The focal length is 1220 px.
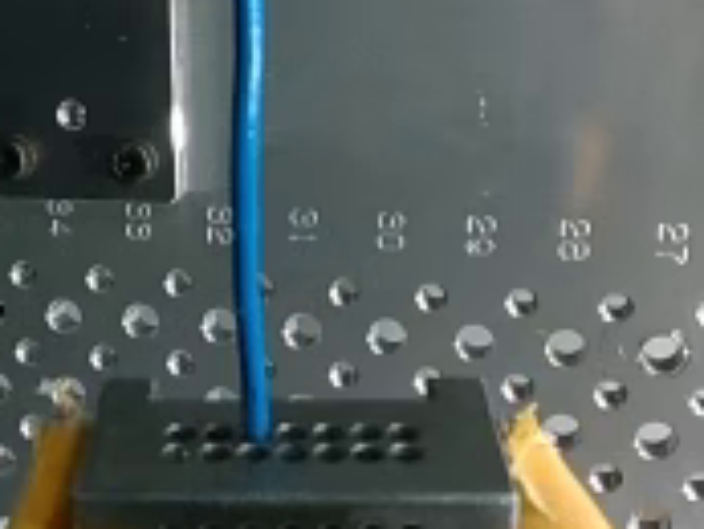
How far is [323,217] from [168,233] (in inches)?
1.47

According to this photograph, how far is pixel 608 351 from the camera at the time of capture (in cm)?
27.4

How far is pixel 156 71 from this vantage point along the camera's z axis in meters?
0.271

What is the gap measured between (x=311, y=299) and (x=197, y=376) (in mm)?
35

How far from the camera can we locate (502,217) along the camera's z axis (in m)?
0.271

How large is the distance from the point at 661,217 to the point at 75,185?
13.0cm

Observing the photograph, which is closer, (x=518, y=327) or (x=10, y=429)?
(x=518, y=327)

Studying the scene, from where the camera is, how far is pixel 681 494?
0.279 metres

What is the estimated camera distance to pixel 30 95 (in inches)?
10.94

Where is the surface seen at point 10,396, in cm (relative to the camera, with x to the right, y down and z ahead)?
(-8.6, 3.3, 30.3)

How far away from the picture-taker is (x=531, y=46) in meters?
0.261

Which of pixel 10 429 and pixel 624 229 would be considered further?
pixel 10 429

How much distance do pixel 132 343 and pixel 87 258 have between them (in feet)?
0.077

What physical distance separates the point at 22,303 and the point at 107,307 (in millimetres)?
22

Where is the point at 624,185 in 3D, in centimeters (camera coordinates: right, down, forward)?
(5.7, -1.7, 26.5)

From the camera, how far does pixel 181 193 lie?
28.1cm

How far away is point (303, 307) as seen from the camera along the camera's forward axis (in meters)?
0.284

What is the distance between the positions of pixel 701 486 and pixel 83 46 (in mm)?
170

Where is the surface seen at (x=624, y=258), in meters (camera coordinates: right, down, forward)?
(0.058, -0.001, 0.268)

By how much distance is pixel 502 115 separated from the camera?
0.265 meters
